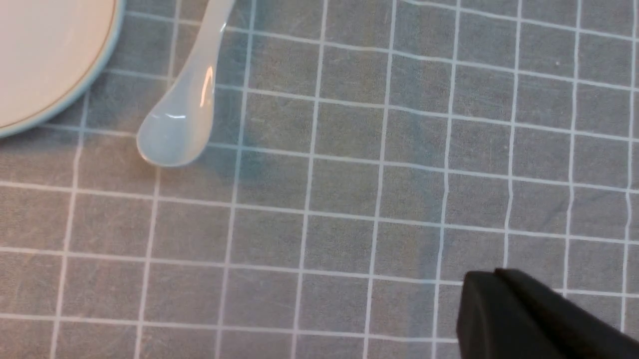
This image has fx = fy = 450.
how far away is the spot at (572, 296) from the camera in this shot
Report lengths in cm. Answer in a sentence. From where the picture was taken, the spot at (572, 296) is about 33.0 centimetres away.
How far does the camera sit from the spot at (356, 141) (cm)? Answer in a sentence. From the lens, the spot at (356, 141) is about 31.1 centimetres away.
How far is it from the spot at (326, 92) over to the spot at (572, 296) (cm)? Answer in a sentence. Taking depth into account, the spot at (326, 92) and the spot at (572, 296) are 23.0 centimetres apart.
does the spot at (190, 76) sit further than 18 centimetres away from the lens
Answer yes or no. yes
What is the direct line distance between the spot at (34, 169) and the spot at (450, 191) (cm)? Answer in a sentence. The estimated distance from the spot at (450, 191) to the spot at (34, 169) is 26.9 centimetres.
